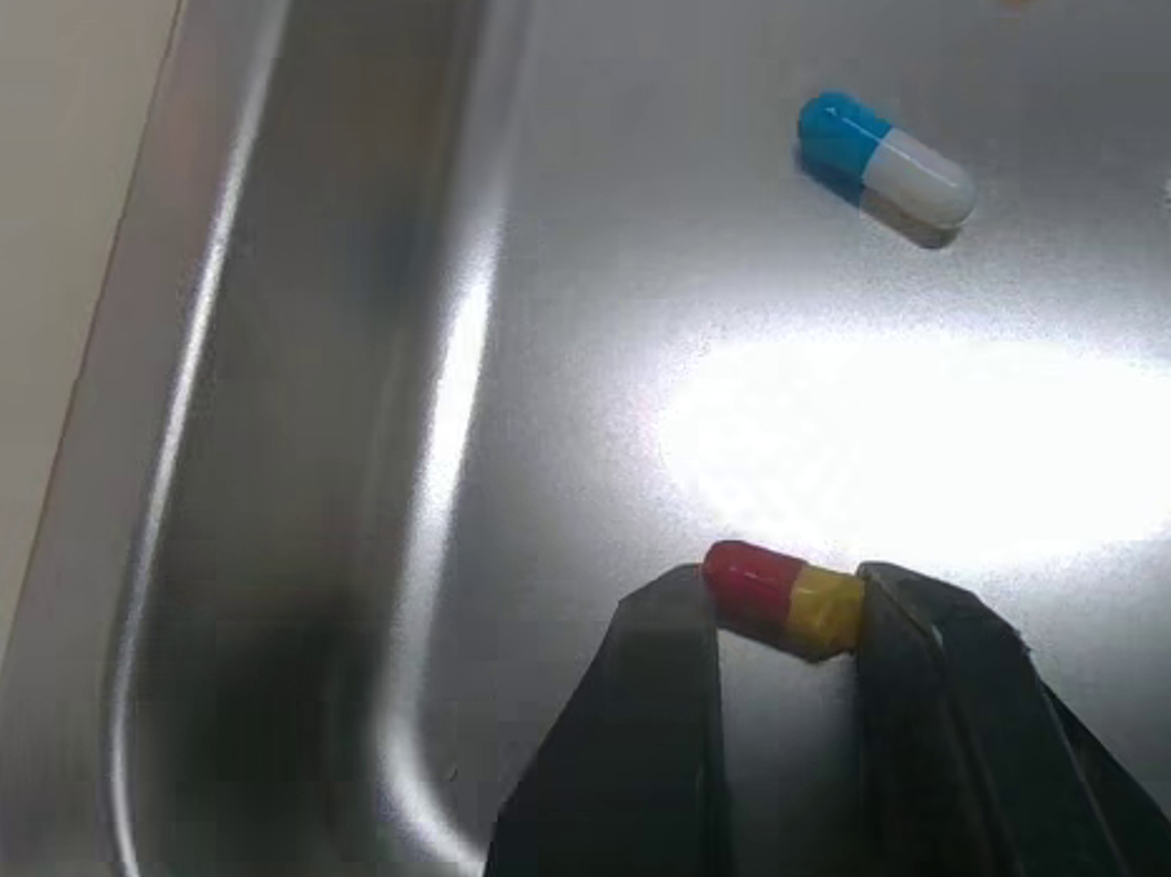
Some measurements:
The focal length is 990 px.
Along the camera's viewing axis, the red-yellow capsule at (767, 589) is 9.5 cm out.
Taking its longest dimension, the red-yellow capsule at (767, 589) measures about 1.5 cm.
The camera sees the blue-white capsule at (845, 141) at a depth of 10.9 cm.
